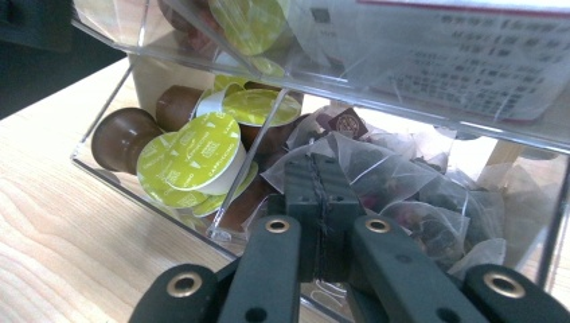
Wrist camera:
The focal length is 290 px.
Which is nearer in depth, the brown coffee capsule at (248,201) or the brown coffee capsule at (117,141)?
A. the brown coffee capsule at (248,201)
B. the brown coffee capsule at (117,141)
A. the brown coffee capsule at (248,201)

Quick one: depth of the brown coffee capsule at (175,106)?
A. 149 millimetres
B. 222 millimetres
B. 222 millimetres

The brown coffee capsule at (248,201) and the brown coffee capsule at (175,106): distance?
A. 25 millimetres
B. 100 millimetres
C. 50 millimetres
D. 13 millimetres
B. 100 millimetres

